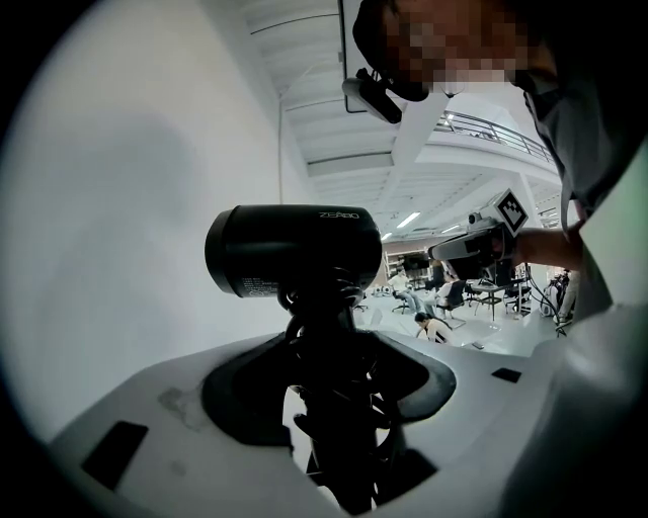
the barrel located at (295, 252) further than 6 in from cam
nope
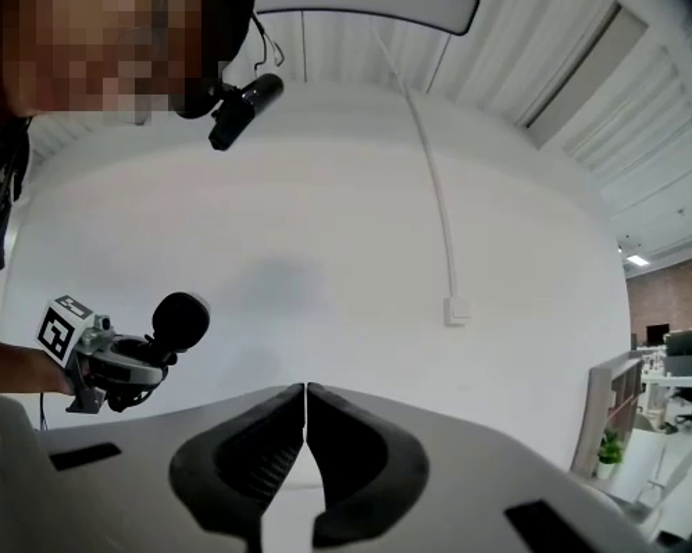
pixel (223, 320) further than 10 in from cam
yep
